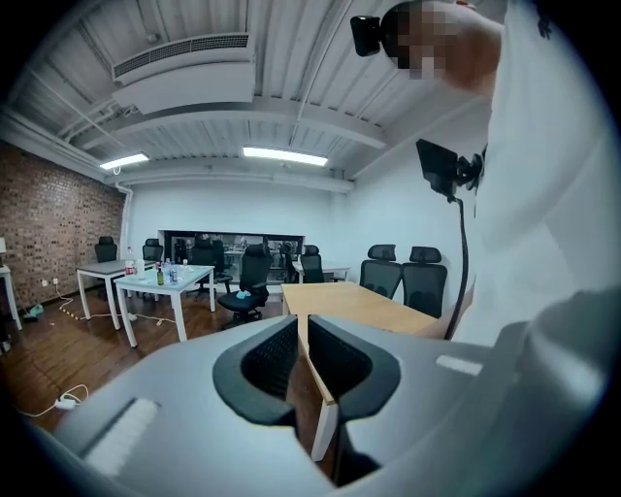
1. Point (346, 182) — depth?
2.55 metres
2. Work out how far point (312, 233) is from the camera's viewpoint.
3.06 metres
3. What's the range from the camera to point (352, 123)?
1.39 metres
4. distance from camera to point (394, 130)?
1.37 metres
